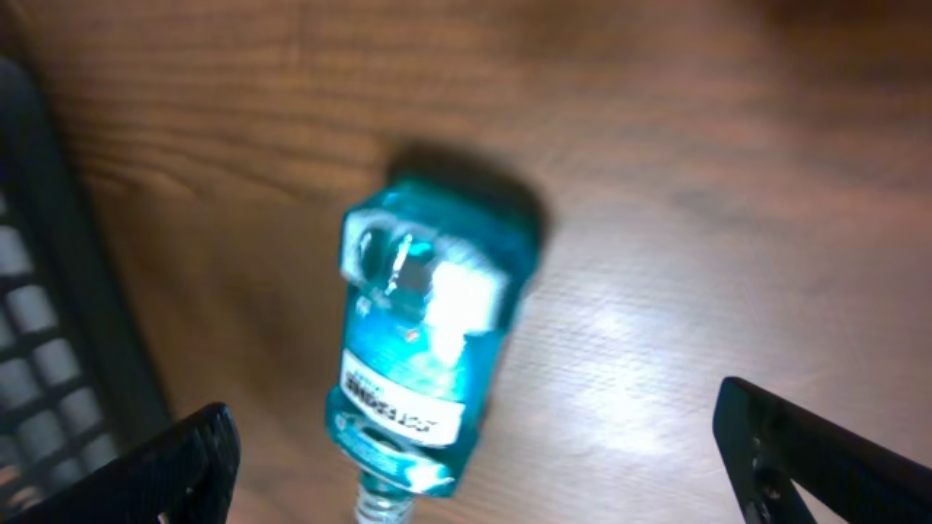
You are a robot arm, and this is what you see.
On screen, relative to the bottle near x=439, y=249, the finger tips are lower.
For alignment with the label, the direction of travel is left.
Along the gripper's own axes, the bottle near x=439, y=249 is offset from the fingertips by 0.008 m to the left, 0.005 m up and 0.082 m forward.
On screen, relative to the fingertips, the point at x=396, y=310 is higher.
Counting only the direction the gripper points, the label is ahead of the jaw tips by 0.080 m.
